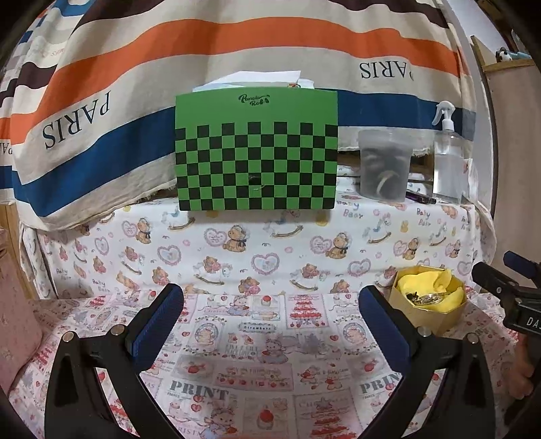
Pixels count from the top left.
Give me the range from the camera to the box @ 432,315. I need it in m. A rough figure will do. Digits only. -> 0.17
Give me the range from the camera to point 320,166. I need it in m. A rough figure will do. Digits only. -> 0.21
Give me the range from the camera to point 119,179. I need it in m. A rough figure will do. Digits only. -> 0.22
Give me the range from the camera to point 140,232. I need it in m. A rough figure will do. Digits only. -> 0.25
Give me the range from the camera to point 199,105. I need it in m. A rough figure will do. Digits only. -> 0.18
